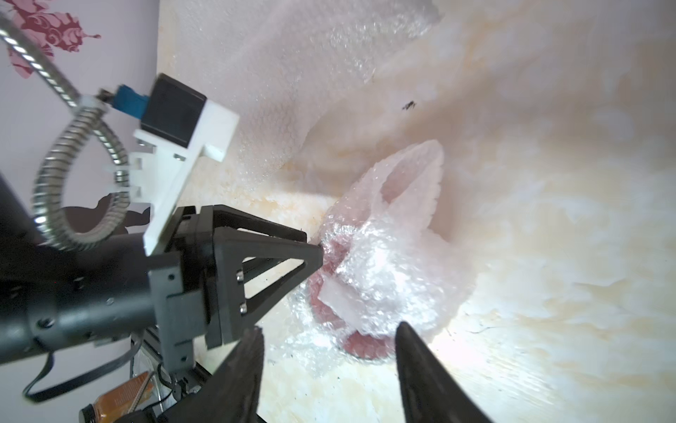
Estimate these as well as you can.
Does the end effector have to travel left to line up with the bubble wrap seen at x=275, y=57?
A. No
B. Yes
B
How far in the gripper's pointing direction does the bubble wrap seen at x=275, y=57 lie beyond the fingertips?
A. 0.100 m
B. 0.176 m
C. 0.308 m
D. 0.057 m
C
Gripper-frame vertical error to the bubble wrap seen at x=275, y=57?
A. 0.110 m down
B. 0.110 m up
B
